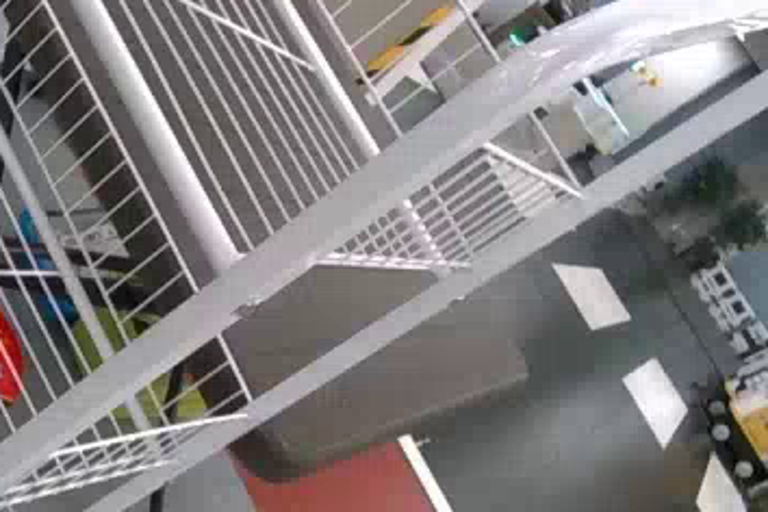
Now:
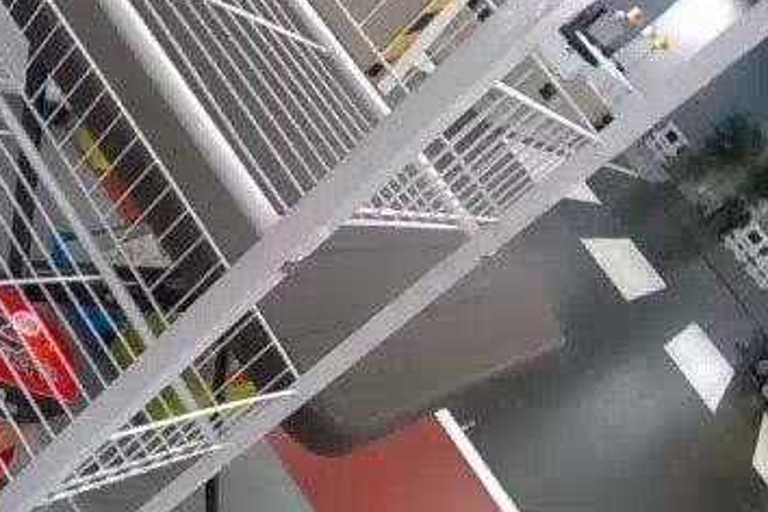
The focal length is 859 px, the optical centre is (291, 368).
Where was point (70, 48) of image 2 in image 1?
[50, 31]
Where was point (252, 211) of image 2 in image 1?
[213, 248]
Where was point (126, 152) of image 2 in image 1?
[98, 146]
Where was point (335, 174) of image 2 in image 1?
[307, 218]
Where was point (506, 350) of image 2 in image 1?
[467, 382]
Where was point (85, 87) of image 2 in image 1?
[61, 74]
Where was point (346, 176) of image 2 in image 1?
[319, 222]
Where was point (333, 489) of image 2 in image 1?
[281, 496]
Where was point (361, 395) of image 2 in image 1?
[314, 423]
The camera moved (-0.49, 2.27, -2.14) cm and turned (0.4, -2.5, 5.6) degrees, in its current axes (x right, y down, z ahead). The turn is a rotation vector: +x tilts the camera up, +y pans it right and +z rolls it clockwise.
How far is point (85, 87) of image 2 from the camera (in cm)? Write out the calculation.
Same point in image 1: (61, 74)
Lens distortion: small
Corrected for the turn = (61, 74) rotated by (-0.4, 2.5, -5.6) degrees = (74, 106)
Disparity in y = 106 - 87 = 19 px
Pixels from centre = 106 - 368 = -262 px
Depth = (focal length · move down - pixels from centre · move ahead) / disparity = (859 · 2.27 - (-262) · (-2.14)) / 19 = (1949.93 - 560.68) / 19 = 1389.25 / 19 = 73.1 cm
